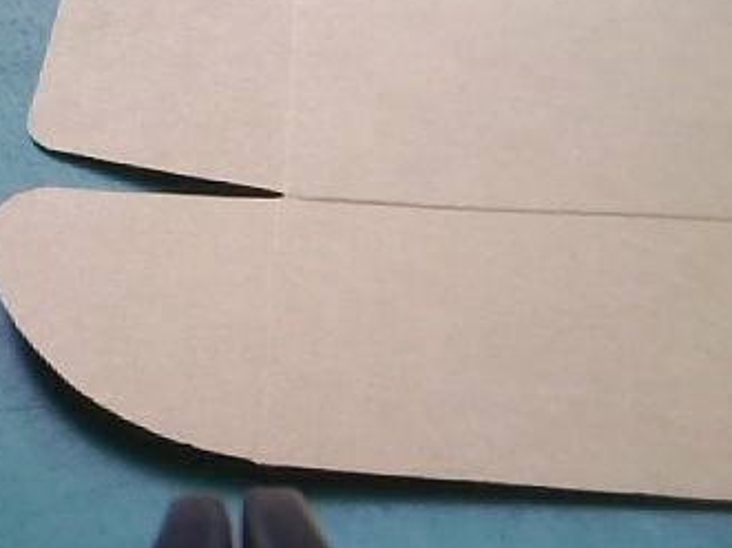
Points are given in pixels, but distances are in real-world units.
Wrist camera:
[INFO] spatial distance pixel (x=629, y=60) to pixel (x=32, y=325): 23.4 cm
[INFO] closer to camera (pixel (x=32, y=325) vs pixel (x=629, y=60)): Pixel (x=32, y=325)
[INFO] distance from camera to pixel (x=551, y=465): 30.8 cm
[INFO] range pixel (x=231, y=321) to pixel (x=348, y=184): 6.9 cm
